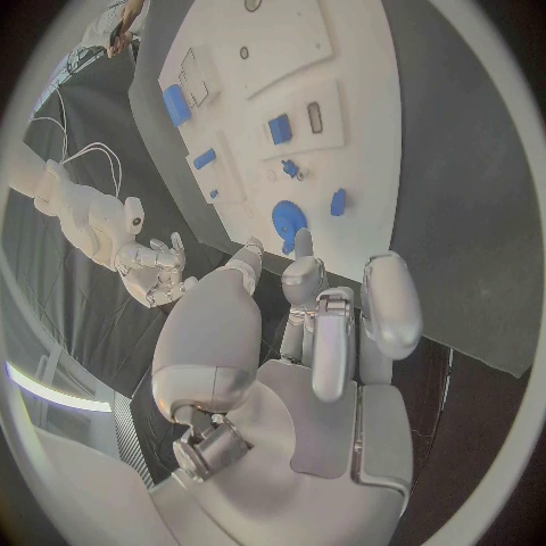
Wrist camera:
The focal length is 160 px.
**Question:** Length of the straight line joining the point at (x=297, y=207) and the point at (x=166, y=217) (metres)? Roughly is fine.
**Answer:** Just about 1.16 metres.

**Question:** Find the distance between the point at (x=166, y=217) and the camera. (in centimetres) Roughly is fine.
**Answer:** I'd estimate 96 centimetres.

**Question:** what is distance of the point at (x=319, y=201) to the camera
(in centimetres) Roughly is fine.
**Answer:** Approximately 19 centimetres.

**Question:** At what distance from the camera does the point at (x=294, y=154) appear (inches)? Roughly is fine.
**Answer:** Around 6 inches.

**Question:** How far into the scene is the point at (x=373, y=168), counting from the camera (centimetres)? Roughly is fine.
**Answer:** Maybe 12 centimetres.

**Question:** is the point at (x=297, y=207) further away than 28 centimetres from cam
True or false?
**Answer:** false

